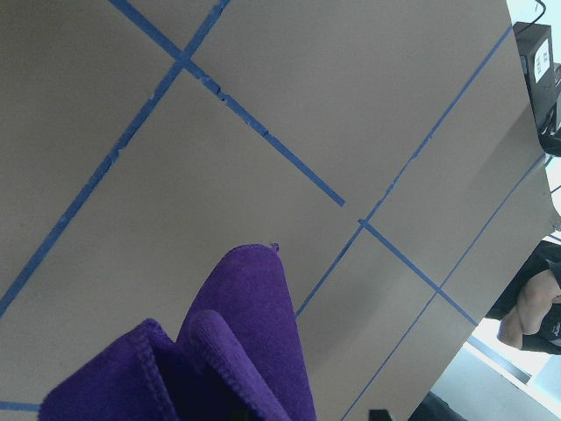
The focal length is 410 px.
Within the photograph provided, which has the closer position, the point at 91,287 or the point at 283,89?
the point at 91,287

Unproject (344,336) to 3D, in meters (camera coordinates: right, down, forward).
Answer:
(0.124, 0.238, 0.788)

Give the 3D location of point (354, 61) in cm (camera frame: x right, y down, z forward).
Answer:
(9.1, -18.6, 50.2)

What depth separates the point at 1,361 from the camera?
1.332 ft

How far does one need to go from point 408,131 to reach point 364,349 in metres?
0.48

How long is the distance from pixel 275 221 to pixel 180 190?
0.491 ft

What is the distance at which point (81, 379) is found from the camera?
153mm

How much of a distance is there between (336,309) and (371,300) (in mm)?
96

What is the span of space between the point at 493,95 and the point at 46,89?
0.70m

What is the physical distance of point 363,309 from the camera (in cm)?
78.3

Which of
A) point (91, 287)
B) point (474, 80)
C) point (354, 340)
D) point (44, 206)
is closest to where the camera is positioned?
point (44, 206)

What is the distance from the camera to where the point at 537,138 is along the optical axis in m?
0.91

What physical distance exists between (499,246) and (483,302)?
0.21 metres

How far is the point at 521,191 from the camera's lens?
0.99 metres

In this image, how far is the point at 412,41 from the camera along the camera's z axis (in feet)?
1.78

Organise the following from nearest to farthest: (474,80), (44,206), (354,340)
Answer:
(44,206) → (474,80) → (354,340)

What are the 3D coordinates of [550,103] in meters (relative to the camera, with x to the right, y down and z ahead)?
(0.611, -0.249, 0.918)

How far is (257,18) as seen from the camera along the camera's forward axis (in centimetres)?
40.5

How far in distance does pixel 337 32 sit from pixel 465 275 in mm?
762

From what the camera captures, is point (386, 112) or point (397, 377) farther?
point (397, 377)

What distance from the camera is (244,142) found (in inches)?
18.11

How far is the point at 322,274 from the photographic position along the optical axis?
2.150 ft

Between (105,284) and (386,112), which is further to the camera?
(386,112)
